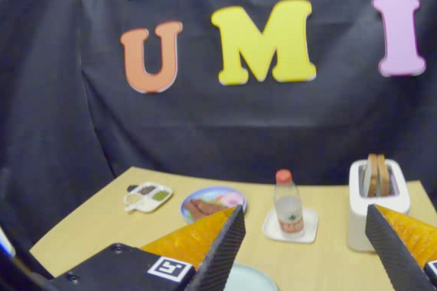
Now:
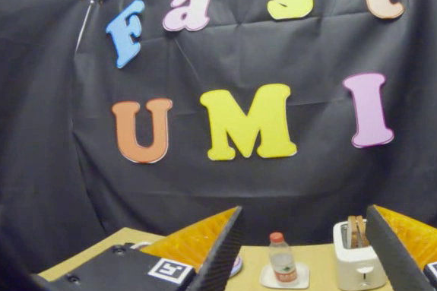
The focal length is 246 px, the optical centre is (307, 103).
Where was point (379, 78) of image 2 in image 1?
[413, 2]
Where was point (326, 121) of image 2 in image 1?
[350, 43]
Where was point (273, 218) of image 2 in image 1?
[284, 150]
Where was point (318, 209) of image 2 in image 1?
[335, 142]
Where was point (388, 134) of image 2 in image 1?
[420, 64]
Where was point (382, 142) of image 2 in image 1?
[412, 72]
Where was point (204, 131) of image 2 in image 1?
[216, 53]
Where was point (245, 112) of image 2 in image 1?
[261, 30]
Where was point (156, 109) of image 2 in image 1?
[165, 33]
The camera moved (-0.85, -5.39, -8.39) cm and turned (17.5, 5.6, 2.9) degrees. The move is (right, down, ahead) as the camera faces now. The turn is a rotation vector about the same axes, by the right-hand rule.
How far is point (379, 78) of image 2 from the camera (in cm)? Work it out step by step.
Same point in image 1: (413, 2)
Lens distortion: too large to triangulate
Depth ~ 87.3 cm
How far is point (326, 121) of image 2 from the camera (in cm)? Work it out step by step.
Same point in image 1: (350, 43)
Lens distortion: too large to triangulate
Depth ~ 86.9 cm
